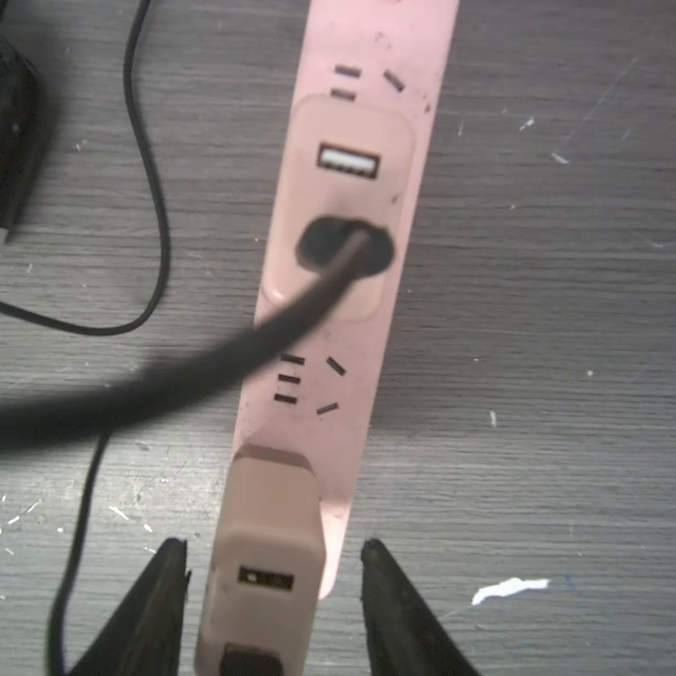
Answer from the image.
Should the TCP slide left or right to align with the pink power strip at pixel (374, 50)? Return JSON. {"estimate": "right"}
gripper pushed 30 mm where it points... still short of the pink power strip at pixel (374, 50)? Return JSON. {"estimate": true}
